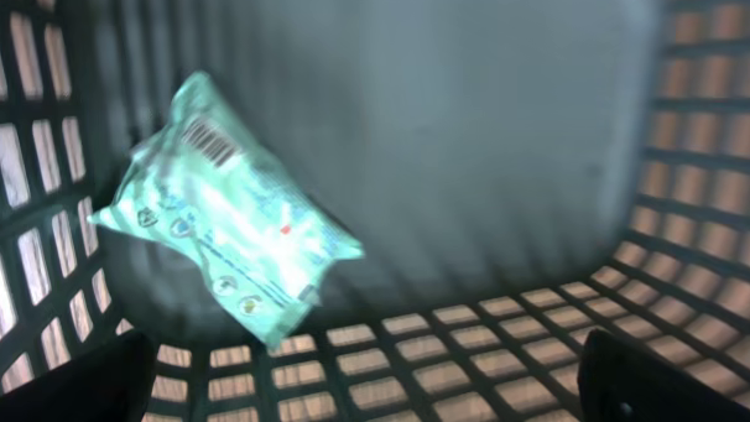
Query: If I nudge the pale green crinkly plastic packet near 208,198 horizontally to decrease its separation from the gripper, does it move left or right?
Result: right
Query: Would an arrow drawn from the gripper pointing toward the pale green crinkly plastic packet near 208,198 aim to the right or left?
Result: left
